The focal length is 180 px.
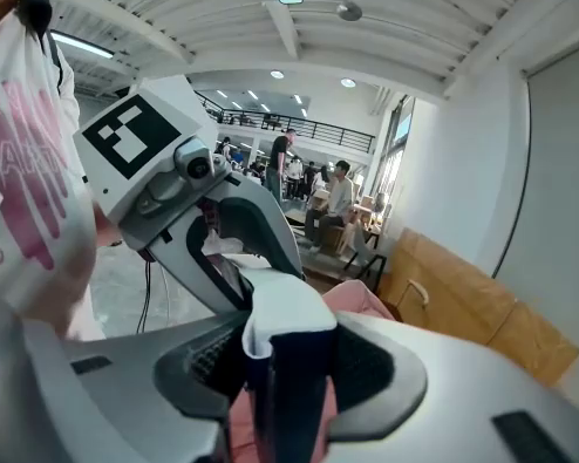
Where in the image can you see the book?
(286, 409)

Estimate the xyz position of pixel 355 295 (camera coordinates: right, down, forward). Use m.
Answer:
(0.217, 0.213, 0.551)

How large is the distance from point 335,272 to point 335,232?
54.3cm

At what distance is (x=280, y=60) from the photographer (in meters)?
1.66

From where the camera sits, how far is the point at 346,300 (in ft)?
1.79

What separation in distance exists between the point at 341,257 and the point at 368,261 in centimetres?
72.6

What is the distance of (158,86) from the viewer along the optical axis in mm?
2685

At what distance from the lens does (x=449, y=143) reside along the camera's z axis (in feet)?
4.50

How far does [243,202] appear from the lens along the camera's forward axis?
0.462 ft

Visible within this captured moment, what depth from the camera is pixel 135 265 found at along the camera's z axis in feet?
4.54

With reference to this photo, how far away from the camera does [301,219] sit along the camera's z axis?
2755 mm

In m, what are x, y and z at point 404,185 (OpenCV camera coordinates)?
(1.732, -0.674, 2.347)

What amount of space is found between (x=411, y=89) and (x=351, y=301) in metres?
2.41

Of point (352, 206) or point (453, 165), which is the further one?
point (352, 206)

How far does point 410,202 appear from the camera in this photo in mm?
2038

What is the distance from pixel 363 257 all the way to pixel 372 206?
90.3cm

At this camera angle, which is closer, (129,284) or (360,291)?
(360,291)

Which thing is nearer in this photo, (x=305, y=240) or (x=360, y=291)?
(x=360, y=291)
